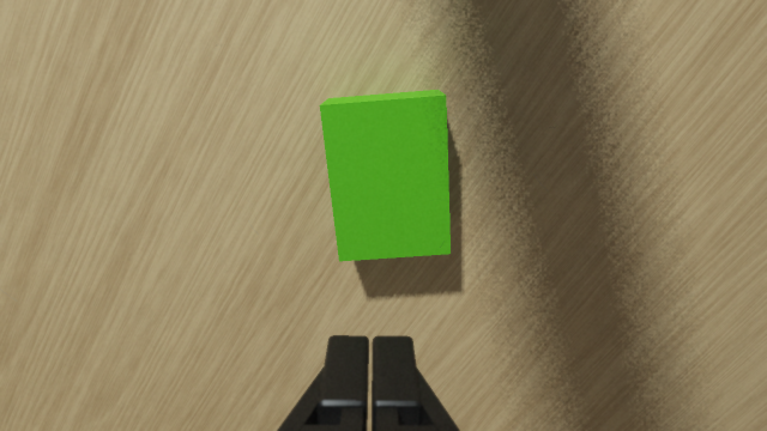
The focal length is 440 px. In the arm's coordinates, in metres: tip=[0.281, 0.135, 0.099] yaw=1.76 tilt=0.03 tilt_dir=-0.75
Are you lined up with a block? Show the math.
Block: pixel (388, 174)
Going straight down, the gripper lands at: (378, 204)
Gap right in the image ~ 0.004 m
Gap up in the image ~ 0.014 m
Image right, in the arm's axes = (cos(yaw), sin(yaw)) = (cos(1.76), sin(1.76)) = (-0.188, 0.982)
Image up, in the arm's axes = (-sin(yaw), cos(yaw)) = (-0.982, -0.188)
Move = gap right * image right + gap up * image up = 0.004 * (-0.188, 0.982) + 0.014 * (-0.982, -0.188) = (-0.014, 0.001) m
Target = tip + move = (0.281, 0.135) + (-0.014, 0.001) = (0.267, 0.136) m
Distance to move = sqrt((-0.014)**2 + 0.001**2) = 0.014 m
Lined up (within 0.02 m)? 0.014 < 0.02, so yes
